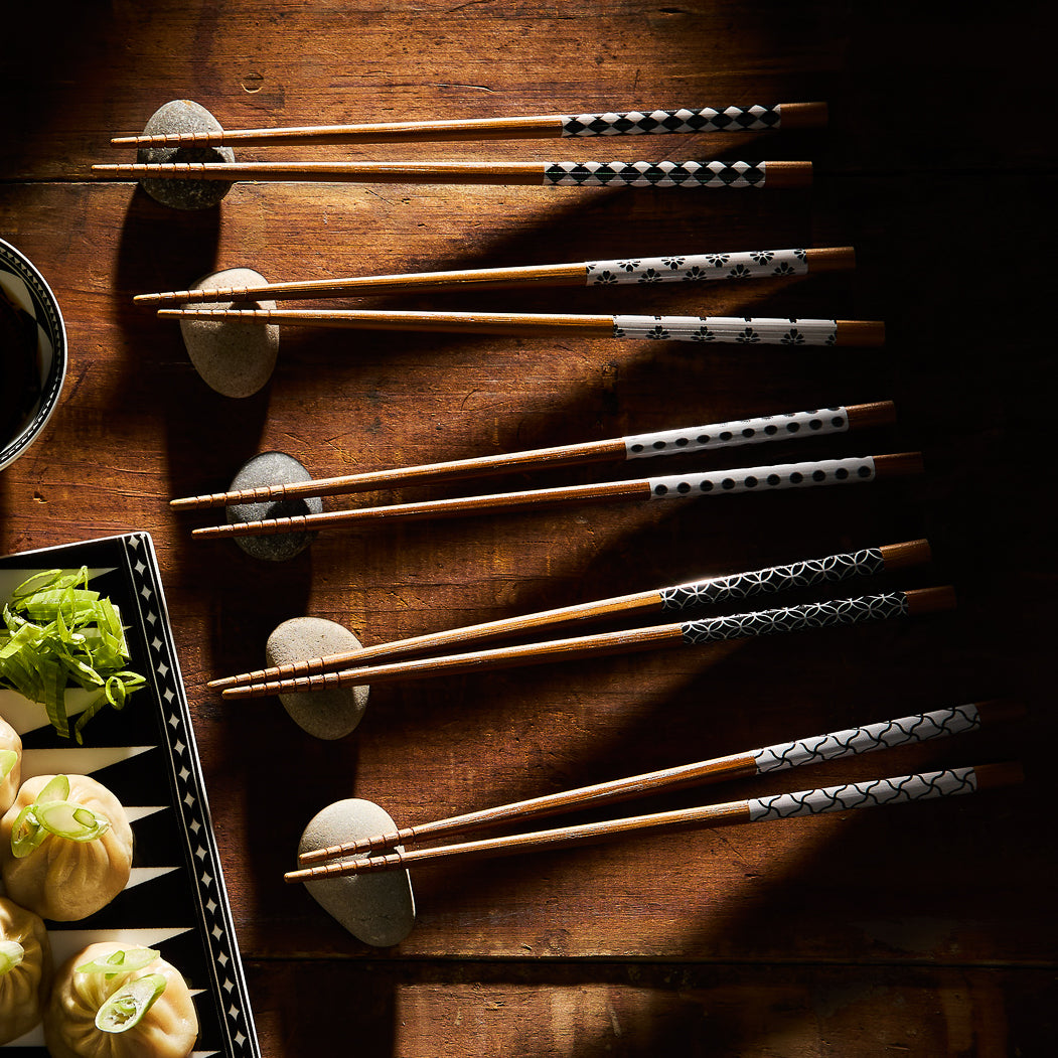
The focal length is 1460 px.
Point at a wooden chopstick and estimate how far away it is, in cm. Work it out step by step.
Position in the image: (697, 815)
Opposite edges: (289, 874), (1019, 773)
Size in the image = √((1019 − 289)² + (874 − 773)²) = 737 px
True size ≈ 22.3 cm
Distance = focal length × true size / size in the image = 1460 × 22.3 / 737 = 44.2 cm
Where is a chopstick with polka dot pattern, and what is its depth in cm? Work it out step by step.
Position in the image: (599, 494)
Opposite edges: (191, 532), (921, 462)
Size in the image = √((921 − 191)² + (532 − 462)²) = 733 px
True size ≈ 22.6 cm
Distance = focal length × true size / size in the image = 1460 × 22.6 / 733 = 45.0 cm
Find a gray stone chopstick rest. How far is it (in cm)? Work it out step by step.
Position in the image: (360, 892)
Opposite edges: (331, 804), (389, 946)
Size in the image = √((389 − 331)² + (946 − 804)²) = 153 px
True size ≈ 4.7 cm
Distance = focal length × true size / size in the image = 1460 × 4.7 / 153 = 44.8 cm
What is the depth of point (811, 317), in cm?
47.3
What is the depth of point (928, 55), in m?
0.474
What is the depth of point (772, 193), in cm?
47.2
